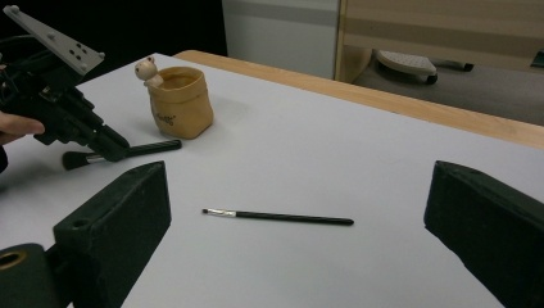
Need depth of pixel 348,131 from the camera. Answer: about 14.9 inches
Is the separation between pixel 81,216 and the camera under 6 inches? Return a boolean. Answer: true
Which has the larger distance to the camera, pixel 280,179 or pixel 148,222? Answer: pixel 280,179
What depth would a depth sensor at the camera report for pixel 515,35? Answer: about 42.1 inches
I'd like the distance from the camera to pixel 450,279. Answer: about 8.6 inches
